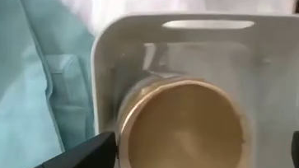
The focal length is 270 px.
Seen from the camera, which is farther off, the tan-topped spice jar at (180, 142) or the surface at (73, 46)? surface at (73, 46)
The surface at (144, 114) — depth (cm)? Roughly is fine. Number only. 11
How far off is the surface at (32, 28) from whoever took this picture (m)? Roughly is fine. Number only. 0.21
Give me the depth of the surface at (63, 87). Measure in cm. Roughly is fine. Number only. 21
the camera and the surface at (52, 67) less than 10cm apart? No.
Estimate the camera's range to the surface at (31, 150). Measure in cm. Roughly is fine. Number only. 19
